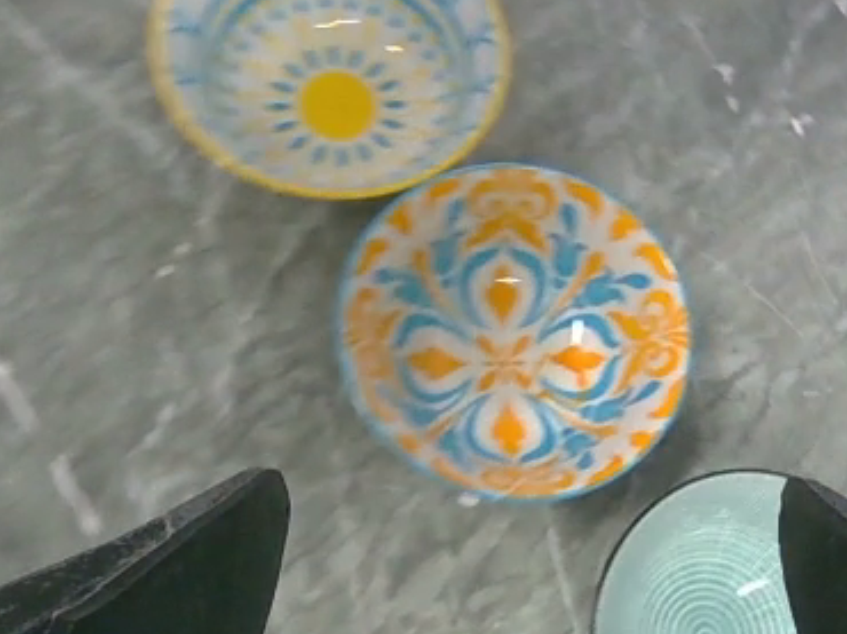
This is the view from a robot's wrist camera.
Question: how much left or right till im lined up with the sun-patterned bowl at <328, 46>
(Unit: cm) Just the number. Count right as positive.
Answer: -9.0

Question: Does the TCP fall short of the sun-patterned bowl at <328, 46> after 18 centimeters along its heading?
Answer: yes

